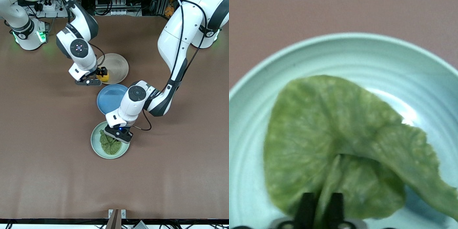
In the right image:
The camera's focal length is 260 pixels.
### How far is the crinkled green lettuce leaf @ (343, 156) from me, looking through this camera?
around 0.164 m

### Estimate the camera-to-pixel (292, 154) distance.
around 0.158 m

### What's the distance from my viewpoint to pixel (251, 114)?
around 0.162 m

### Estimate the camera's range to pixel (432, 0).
around 0.212 m

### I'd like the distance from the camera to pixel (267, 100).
around 0.166 m

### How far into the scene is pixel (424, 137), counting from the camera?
around 0.166 m

